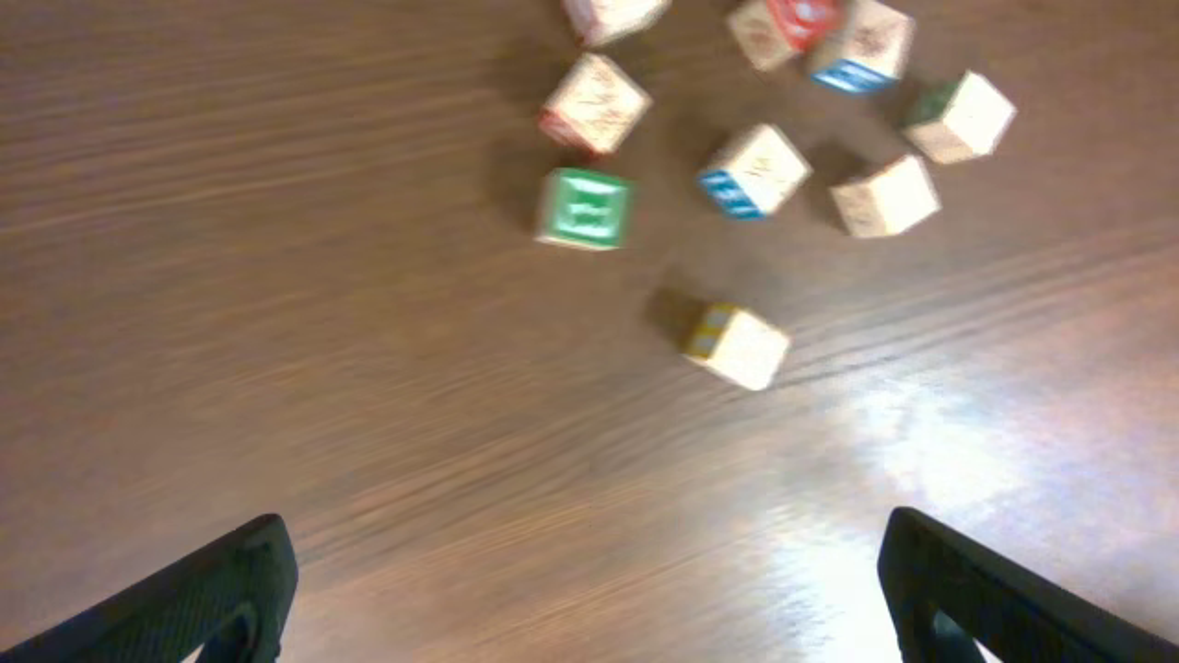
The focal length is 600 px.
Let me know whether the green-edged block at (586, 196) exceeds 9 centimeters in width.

no

